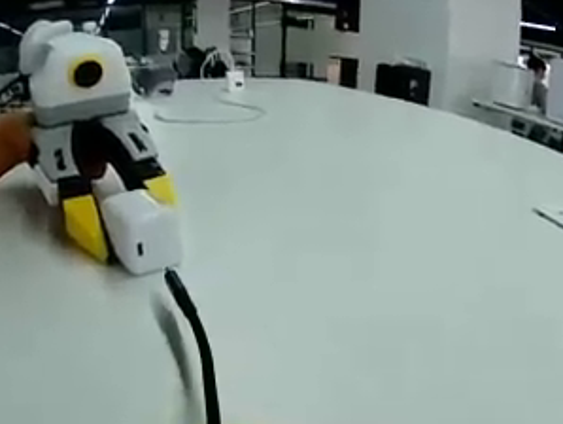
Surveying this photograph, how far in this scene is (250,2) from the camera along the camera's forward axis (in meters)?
5.929

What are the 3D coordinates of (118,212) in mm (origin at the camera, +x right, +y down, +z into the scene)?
(-96, -1, 223)

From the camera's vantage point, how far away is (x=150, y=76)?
1049mm

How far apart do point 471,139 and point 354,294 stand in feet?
2.296

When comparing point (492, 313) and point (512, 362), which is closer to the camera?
point (512, 362)

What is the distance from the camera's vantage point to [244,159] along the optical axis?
462mm

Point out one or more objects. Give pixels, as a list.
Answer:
- black cable [208, 375]

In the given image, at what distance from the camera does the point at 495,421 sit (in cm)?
13.6

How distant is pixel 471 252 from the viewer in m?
0.279

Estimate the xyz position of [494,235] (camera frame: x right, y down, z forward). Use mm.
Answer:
(188, 15, 315)

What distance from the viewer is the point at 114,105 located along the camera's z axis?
28.6 cm

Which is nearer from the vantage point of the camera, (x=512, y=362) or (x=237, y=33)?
(x=512, y=362)

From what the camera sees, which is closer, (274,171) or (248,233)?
(248,233)

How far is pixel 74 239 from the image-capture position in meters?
0.255

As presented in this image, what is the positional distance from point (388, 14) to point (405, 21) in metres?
0.215

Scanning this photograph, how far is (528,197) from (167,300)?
1.465 feet

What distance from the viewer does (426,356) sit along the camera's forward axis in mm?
173
